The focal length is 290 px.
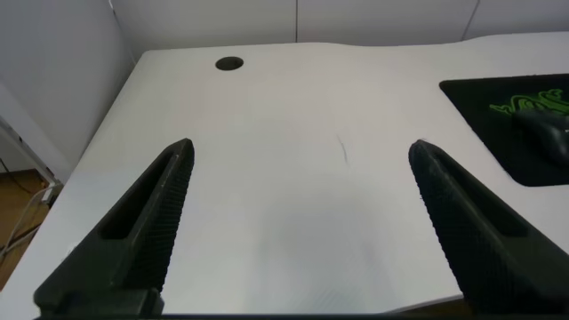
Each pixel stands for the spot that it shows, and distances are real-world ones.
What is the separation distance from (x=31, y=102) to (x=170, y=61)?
31.6 cm

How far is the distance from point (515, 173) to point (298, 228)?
304mm

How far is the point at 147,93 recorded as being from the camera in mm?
532

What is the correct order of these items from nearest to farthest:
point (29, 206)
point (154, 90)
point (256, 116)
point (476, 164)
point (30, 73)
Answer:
point (30, 73)
point (476, 164)
point (256, 116)
point (154, 90)
point (29, 206)

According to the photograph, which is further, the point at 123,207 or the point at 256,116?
the point at 256,116

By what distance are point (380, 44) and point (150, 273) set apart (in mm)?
745

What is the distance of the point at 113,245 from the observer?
0.236ft

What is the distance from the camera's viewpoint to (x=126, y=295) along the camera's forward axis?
0.198 feet

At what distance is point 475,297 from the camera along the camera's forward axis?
80 mm

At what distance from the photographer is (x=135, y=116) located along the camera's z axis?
1.592 feet

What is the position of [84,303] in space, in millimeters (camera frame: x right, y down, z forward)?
(-40, 30, 59)

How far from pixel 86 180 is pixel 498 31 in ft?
2.99

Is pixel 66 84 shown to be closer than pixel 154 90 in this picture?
Yes

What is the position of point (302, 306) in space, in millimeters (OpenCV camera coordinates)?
(23, 141, 274)

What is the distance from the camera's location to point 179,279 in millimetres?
293

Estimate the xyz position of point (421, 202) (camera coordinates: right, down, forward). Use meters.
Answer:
(0.177, 0.054, 0.354)

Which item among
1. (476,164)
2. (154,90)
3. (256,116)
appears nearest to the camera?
(476,164)

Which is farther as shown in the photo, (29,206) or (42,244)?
(29,206)

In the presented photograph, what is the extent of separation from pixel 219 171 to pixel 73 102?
243 millimetres

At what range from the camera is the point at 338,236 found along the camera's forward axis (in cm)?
32.5

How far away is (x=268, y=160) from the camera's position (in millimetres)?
409

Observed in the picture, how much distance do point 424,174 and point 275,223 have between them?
0.25 m

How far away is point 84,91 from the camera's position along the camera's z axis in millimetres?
454
